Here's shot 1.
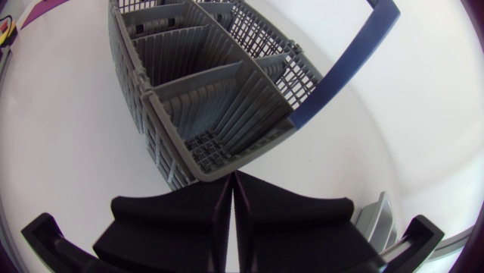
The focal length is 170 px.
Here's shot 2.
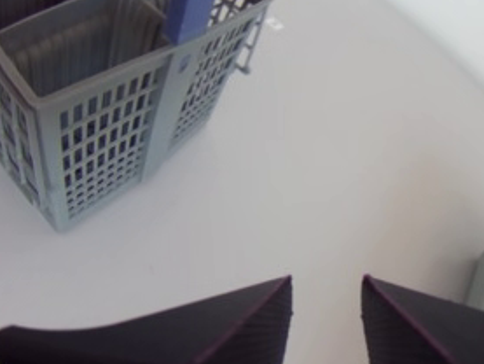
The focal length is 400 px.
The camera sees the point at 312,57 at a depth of three hundred ninety-three millimetres.
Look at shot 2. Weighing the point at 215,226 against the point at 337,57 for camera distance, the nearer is the point at 215,226.
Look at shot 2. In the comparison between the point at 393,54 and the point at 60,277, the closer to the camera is the point at 60,277.
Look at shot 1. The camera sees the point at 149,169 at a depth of one hundred sixty-five millimetres.
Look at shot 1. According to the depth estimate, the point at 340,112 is three hundred sixty-two millimetres from the camera.
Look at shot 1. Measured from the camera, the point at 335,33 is four hundred forty-one millimetres away.
